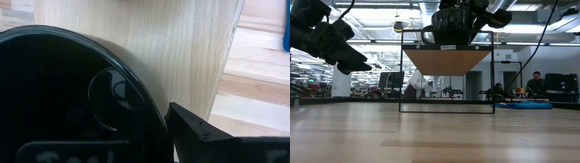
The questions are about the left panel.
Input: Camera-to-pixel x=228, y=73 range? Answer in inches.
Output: 10.0
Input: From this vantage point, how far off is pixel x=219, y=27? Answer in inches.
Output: 4.7
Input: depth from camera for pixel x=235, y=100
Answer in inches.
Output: 10.2
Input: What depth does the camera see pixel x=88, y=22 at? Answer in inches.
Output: 5.5
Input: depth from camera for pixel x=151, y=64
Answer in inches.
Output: 5.4
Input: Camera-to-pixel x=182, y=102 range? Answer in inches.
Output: 5.5
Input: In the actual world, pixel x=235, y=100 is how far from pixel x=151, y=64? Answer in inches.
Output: 8.0
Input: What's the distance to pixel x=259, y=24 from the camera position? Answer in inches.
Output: 9.0
